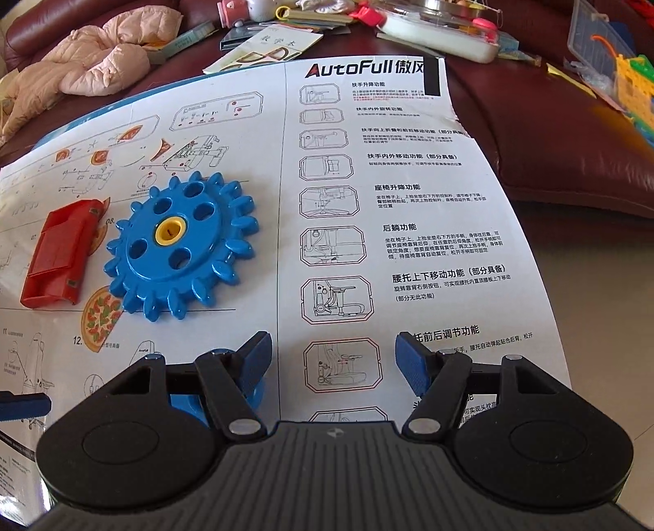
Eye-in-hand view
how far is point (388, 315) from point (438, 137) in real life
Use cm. 18.3
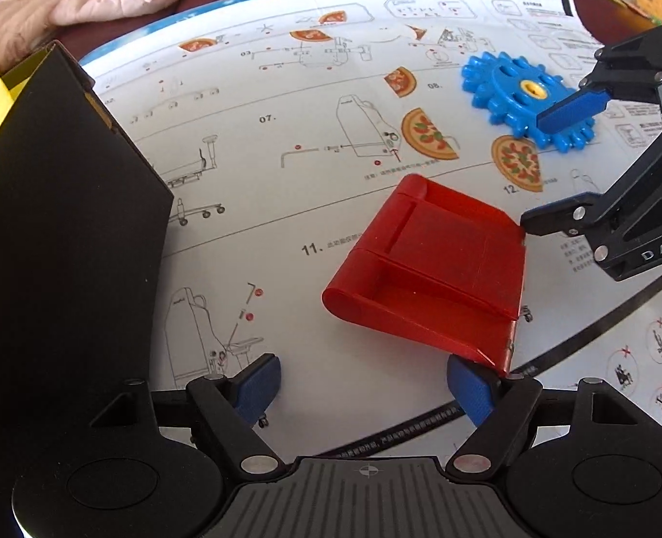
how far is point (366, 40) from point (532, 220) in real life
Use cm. 22.7
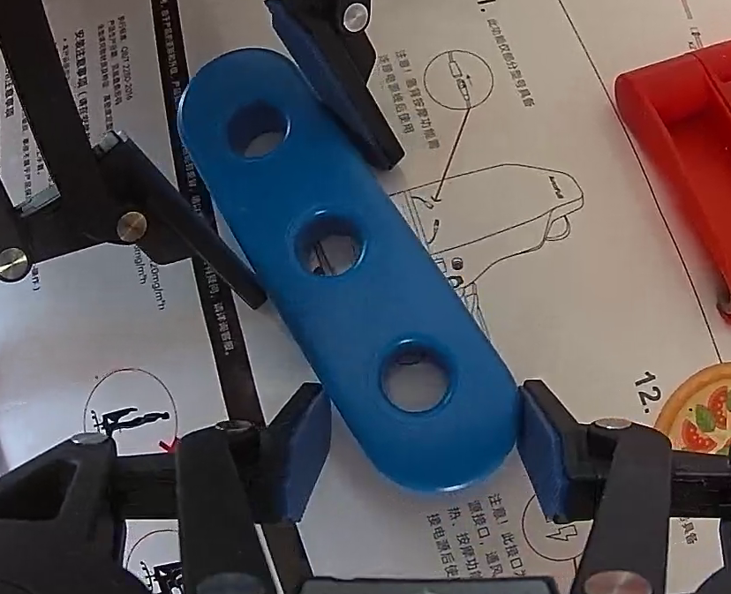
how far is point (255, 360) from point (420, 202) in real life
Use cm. 6.3
